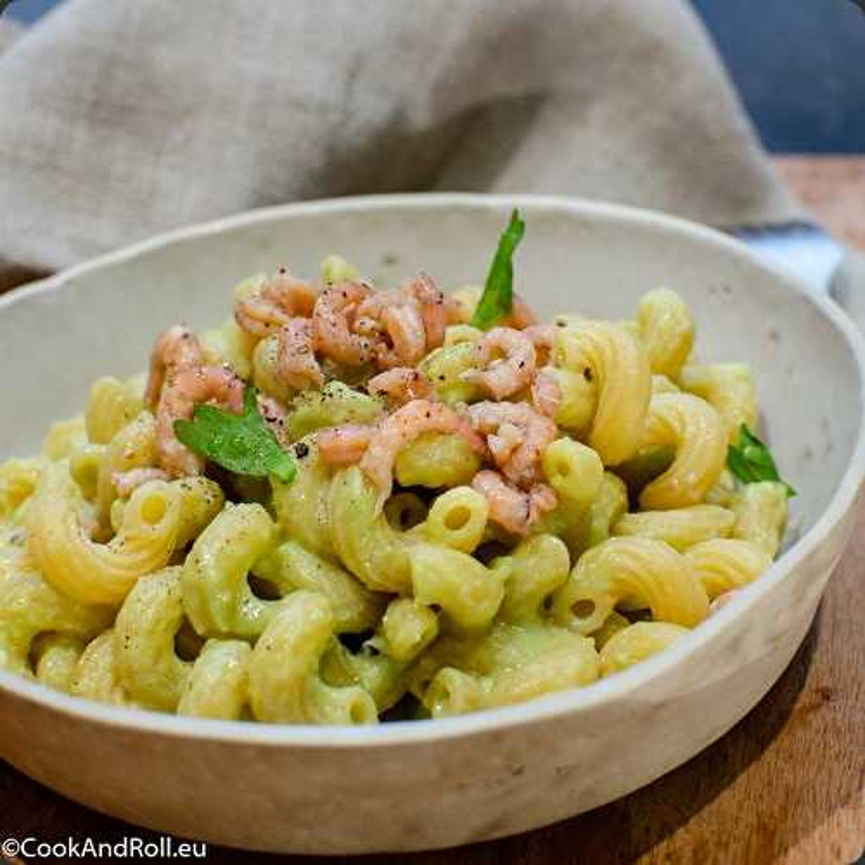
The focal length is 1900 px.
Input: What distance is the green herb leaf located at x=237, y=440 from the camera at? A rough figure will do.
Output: roughly 16 in
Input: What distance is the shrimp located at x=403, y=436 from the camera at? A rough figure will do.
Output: roughly 15 in
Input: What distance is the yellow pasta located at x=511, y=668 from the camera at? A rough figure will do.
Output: roughly 15 in
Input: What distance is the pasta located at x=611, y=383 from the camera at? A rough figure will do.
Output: roughly 16 in
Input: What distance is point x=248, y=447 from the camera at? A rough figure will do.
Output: roughly 16 in
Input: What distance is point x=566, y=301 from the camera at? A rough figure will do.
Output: roughly 20 in
